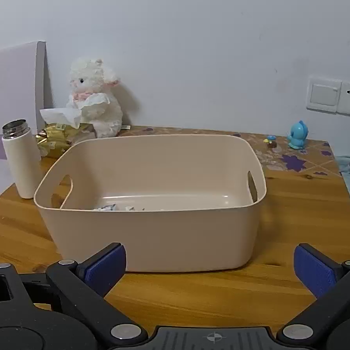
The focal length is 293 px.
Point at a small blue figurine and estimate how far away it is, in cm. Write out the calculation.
Location: (298, 136)
Endpoints: (293, 149), (302, 120)
Apparent size = sqrt((302 - 293)^2 + (149 - 120)^2) = 30 px
Physical size: about 7.6 cm
Distance = focal length * physical size / apparent size = 293 * 7.6 / 30 = 74.2 cm
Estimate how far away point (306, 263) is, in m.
0.119
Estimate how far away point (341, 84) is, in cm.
68.8
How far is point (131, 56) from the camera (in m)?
0.733
